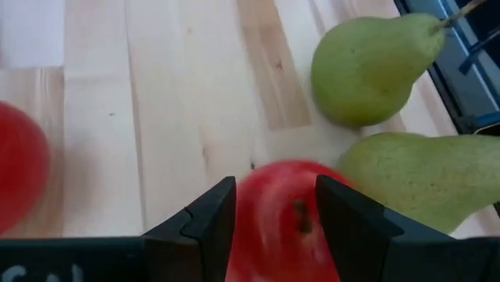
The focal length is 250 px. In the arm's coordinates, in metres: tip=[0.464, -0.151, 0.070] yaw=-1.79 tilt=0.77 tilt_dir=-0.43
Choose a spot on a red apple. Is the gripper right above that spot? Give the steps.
Red apple: at (285, 223)
Where the gripper would land: (270, 192)
Gap right in the picture ≈ 0.006 m
Gap up in the picture ≈ -0.014 m
Picture right, in the arm's axes = (cos(yaw), sin(yaw)) = (cos(-1.79), sin(-1.79)) = (-0.217, -0.976)
Picture up, in the arm's axes = (-sin(yaw), cos(yaw)) = (0.976, -0.217)
Move = gap right * picture right + gap up * picture up = 0.006 * (-0.217, -0.976) + (-0.014) * (0.976, -0.217) = (-0.015, -0.003) m
New position = tip + move = (0.464, -0.151) + (-0.015, -0.003) = (0.449, -0.154) m
Length of the move = sqrt((-0.015)^2 + (-0.003)^2) = 0.015 m
Lined up (within 0.02 m)? 0.015 < 0.02, so yes
